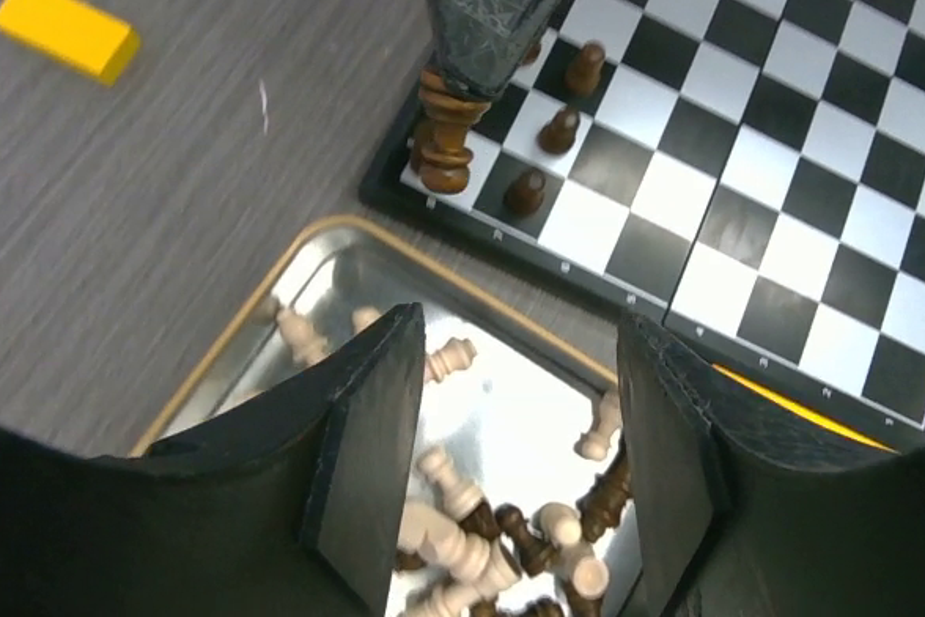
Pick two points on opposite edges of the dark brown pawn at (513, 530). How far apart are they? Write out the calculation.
Actual size ~ 2.8 cm
Edges: (496, 511), (546, 568)
Apparent size = sqrt((546 - 496)**2 + (568 - 511)**2) = 76 px
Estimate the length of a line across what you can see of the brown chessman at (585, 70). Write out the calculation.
Actual size ~ 2.4 cm
Edges: (574, 94), (598, 44)
Apparent size = sqrt((598 - 574)**2 + (94 - 44)**2) = 55 px
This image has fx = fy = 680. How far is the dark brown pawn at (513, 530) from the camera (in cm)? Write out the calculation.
Depth = focal length * actual size / apparent size = 680 * 2.8 / 76 = 25.1 cm
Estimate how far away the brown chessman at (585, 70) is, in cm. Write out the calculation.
Depth = focal length * actual size / apparent size = 680 * 2.4 / 55 = 29.7 cm
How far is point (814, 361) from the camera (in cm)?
30.1
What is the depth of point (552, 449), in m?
0.288
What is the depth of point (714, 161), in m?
0.316
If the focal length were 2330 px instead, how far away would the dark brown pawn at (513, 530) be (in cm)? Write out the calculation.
Depth = focal length * actual size / apparent size = 2330 * 2.8 / 76 = 85.8 cm
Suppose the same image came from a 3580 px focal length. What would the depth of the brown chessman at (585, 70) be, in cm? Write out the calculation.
Depth = focal length * actual size / apparent size = 3580 * 2.4 / 55 = 156.2 cm
